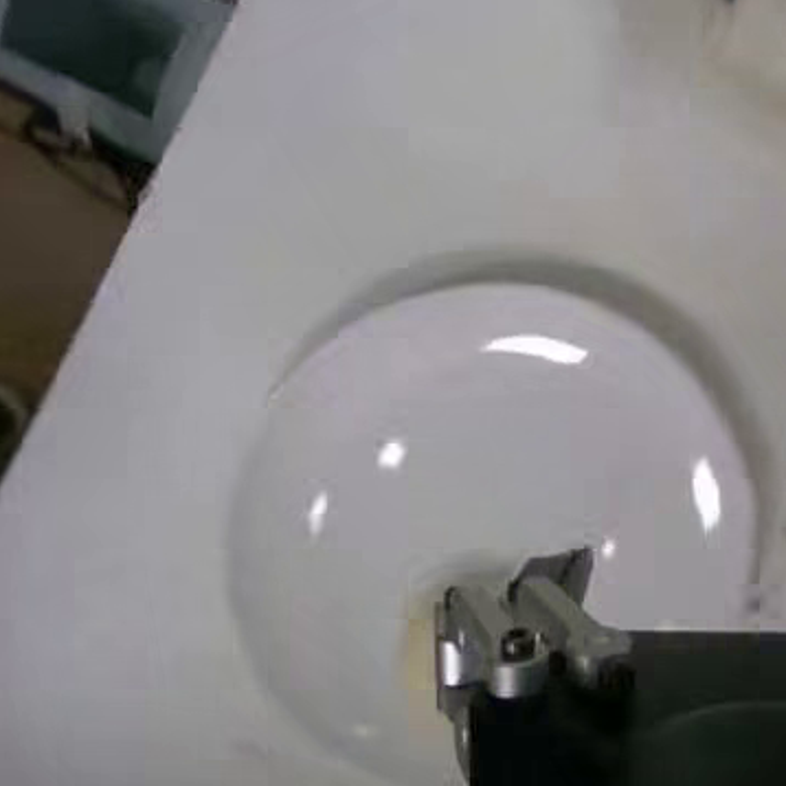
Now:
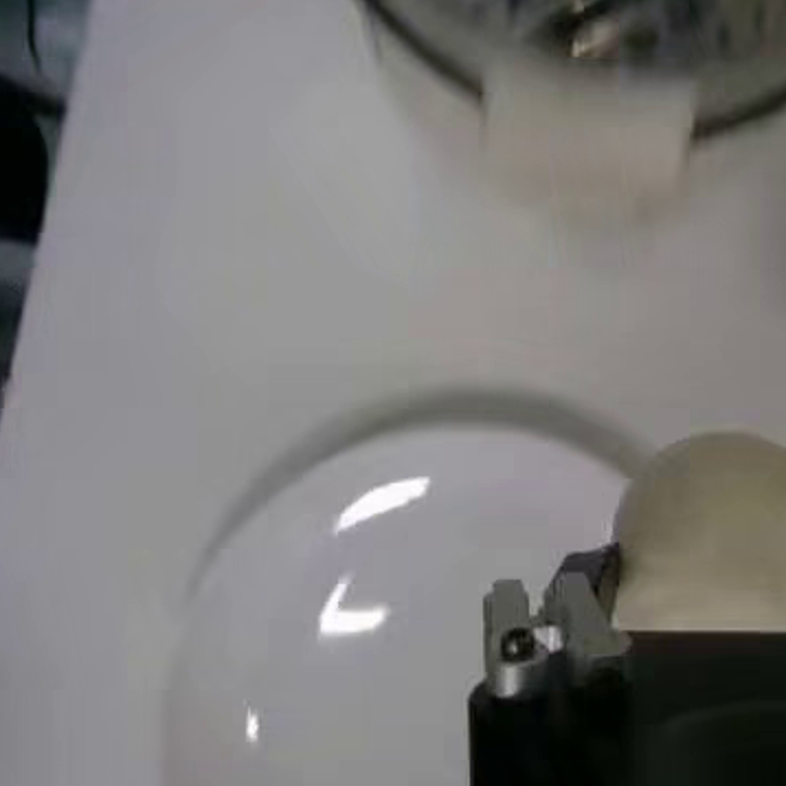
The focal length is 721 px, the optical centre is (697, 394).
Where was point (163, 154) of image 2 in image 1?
out of view
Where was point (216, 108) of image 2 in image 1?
out of view
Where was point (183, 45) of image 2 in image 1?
out of view
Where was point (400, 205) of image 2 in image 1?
[594, 72]
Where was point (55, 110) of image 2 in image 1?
out of view
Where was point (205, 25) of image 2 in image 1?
out of view
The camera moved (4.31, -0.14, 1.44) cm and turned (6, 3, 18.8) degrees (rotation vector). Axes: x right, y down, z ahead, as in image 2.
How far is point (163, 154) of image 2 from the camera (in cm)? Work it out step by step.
Same point in image 1: out of view, so can't triangulate
Depth ≈ 42.0 cm
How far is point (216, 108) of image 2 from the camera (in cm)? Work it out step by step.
Same point in image 1: out of view, so can't triangulate
Depth ≈ 42.7 cm
